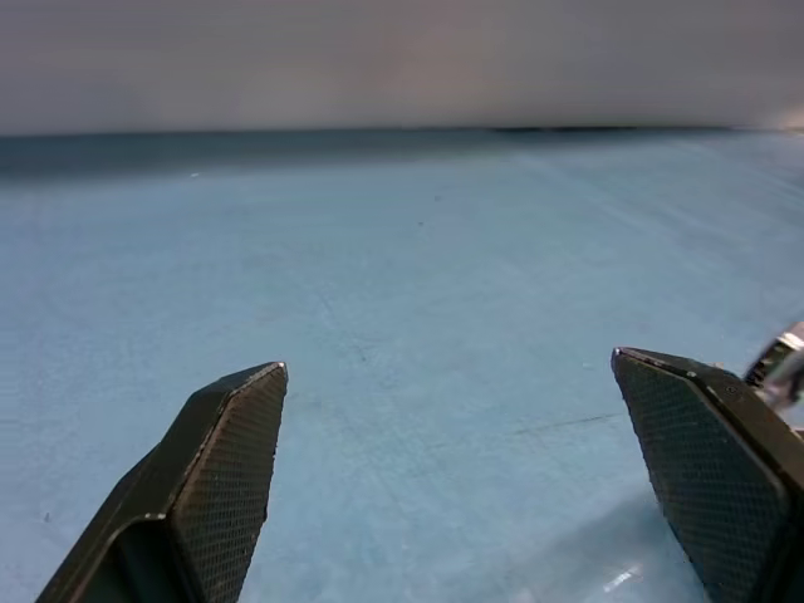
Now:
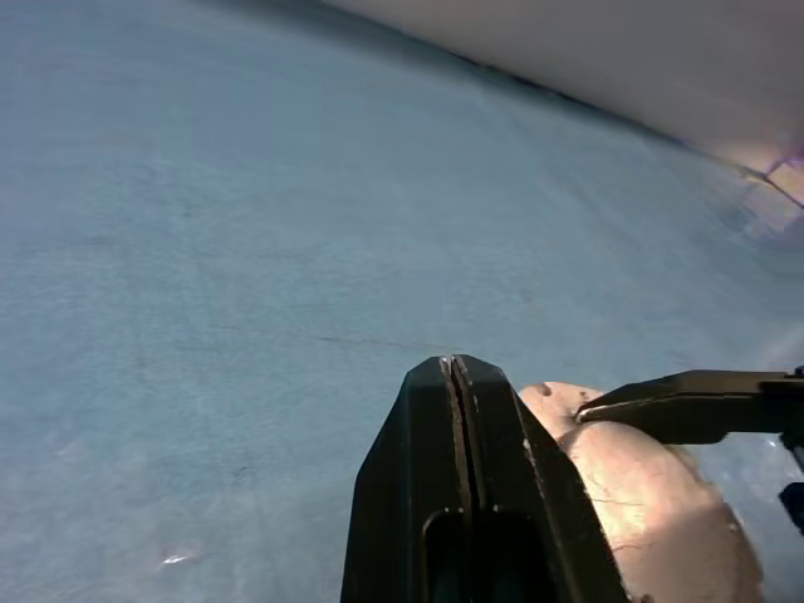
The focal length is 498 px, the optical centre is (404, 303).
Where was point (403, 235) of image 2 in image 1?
[533, 315]
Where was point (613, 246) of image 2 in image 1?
[715, 258]
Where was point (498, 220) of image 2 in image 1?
[602, 271]
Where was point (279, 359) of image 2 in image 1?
[491, 463]
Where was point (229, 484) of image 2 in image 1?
[505, 585]
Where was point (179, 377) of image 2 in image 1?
[425, 502]
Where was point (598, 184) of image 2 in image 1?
[673, 201]
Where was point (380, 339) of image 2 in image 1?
[559, 419]
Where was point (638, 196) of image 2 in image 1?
[715, 199]
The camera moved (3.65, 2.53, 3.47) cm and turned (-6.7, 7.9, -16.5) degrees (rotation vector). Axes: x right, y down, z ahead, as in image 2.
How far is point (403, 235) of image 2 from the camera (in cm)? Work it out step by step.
In image 1: (533, 315)
Lens distortion: small
With the camera's turn undone = (533, 315) rotated by (6.7, -7.9, 16.5) degrees = (462, 283)
Disparity in x = 462 - 403 = 59 px
Pixels from centre = 462 - 404 = 58 px
Depth = (focal length * move right - pixels from centre * move ahead) / disparity = (498 * 3.65 - 58 * 3.47) / 59 = (1817.7 - 201.26) / 59 = 1616.44 / 59 = 27.4 cm
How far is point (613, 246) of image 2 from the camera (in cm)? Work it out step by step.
In image 1: (715, 258)
Lens distortion: small
With the camera's turn undone = (715, 258) rotated by (6.7, -7.9, 16.5) degrees = (637, 280)
Disparity in y = 280 - 246 = 34 px
Pixels from centre = 280 - 303 = -23 px
Depth = (focal length * move down - pixels from centre * move ahead) / disparity = (498 * 2.53 - (-23) * 3.47) / 34 = (1259.94 - (-79.81)) / 34 = 1339.75 / 34 = 39.4 cm
